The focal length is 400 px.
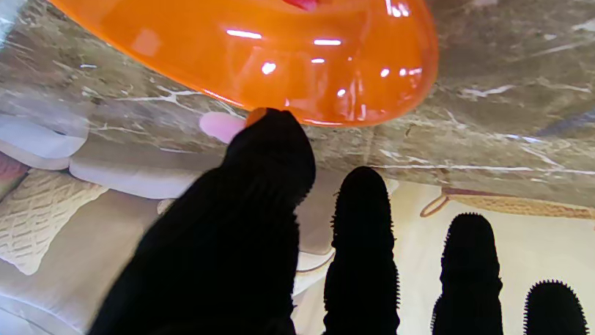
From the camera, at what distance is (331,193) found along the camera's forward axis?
1.474 feet

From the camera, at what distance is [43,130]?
0.818 m

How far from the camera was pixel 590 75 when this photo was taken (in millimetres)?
176

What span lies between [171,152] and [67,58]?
0.872ft

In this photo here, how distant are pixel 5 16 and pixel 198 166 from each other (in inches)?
11.33

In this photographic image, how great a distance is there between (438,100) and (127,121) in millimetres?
438

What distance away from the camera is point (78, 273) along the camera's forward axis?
593 millimetres

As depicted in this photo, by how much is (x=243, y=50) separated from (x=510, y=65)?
0.129 m

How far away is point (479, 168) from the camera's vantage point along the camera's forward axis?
1.074ft

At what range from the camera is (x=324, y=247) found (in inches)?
16.24

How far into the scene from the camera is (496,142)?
273mm

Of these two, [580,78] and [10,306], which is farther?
[10,306]

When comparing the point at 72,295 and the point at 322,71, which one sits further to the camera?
the point at 72,295

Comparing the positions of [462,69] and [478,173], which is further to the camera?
[478,173]

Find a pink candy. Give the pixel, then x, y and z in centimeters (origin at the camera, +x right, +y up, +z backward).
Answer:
[220, 125], at (-7.8, 4.3, -43.6)

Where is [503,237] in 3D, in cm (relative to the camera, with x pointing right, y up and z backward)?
(18.5, -6.2, -33.9)

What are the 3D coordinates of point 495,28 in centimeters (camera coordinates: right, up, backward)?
(8.7, 6.1, -17.0)

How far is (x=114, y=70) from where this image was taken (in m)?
0.378
